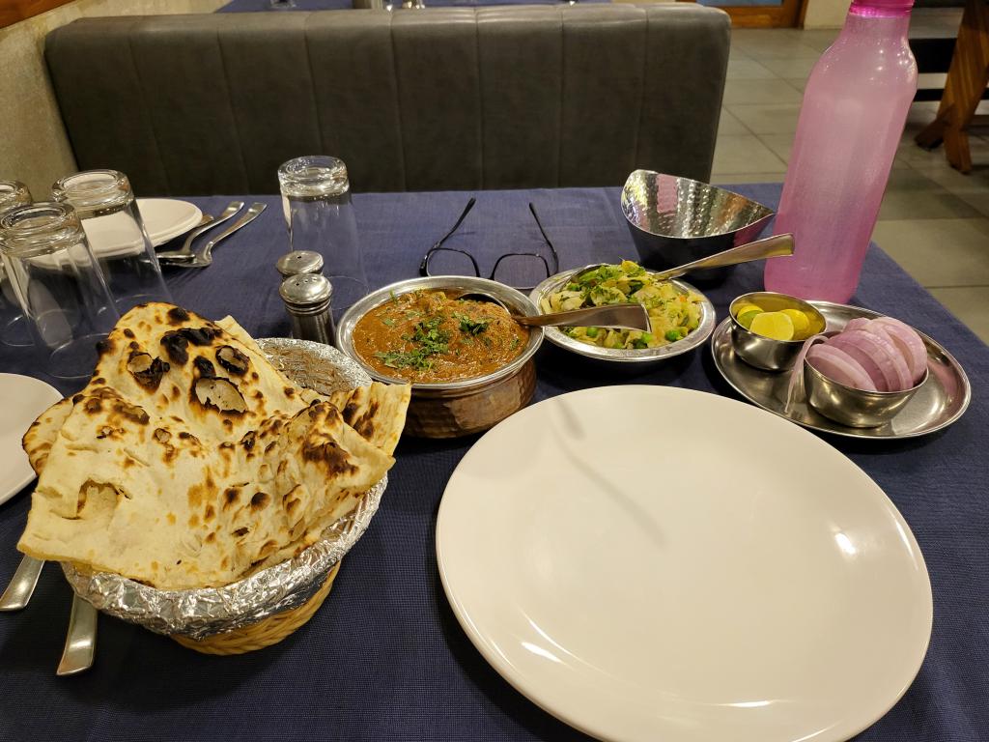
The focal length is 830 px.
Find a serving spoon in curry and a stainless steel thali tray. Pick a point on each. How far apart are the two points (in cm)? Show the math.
Serving spoon in curry: pixel (574, 316), depth ≈ 63.9 cm
Stainless steel thali tray: pixel (905, 424), depth ≈ 62.3 cm
Gap in the image plane ≈ 26.2 cm
Depth gap = 63.9 - 62.3 = 1.6 cm
Distance = sqrt(gap in the image plane^2 + depth gap^2) = sqrt(26.2^2 + 1.6^2) = 26.2 cm
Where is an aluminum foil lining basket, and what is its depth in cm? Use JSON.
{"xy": [264, 582], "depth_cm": 43.4}
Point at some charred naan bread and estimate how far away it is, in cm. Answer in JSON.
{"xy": [196, 458], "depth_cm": 47.8}
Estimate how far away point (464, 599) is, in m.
0.48
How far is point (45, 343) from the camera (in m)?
0.72
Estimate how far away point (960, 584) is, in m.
0.52
